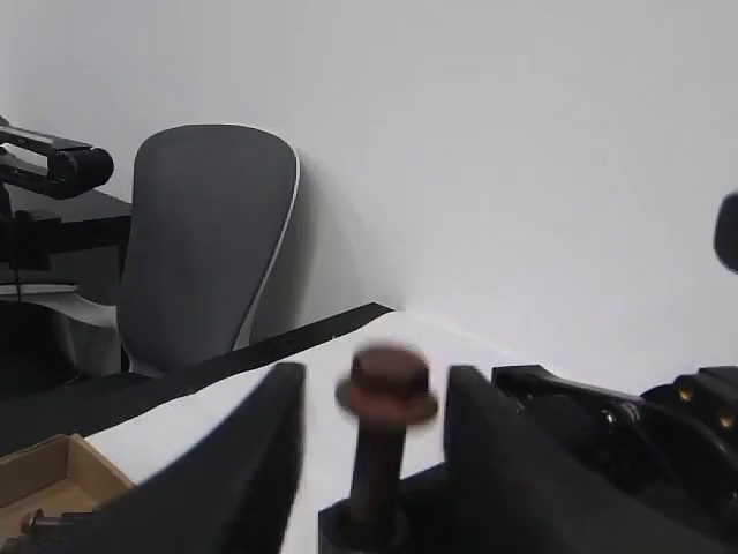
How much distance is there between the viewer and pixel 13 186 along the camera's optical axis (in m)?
1.195

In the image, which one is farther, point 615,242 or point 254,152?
point 254,152

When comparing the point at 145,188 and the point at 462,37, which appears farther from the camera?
the point at 145,188

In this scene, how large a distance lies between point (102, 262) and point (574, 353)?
42.91 inches

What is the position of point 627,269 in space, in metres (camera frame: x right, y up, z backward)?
(0.320, -0.022, -0.713)

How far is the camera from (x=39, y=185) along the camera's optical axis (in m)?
1.085

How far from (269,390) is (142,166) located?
47.51 inches

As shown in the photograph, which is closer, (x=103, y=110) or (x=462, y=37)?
(x=462, y=37)

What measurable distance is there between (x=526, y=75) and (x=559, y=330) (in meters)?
0.342

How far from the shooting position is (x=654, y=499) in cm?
12.9

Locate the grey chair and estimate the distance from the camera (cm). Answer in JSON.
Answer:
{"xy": [208, 242], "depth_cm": 105.2}

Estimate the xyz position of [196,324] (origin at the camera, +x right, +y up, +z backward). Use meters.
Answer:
(-0.322, -0.135, -1.060)

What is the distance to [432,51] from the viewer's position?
813 mm

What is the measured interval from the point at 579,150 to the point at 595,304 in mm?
199

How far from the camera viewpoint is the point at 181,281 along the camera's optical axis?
1.091 meters

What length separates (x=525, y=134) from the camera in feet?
2.489

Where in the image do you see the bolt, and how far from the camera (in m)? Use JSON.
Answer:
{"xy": [390, 384], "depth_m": 0.101}

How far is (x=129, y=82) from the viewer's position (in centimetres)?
129.8

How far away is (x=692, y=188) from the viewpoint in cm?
65.6
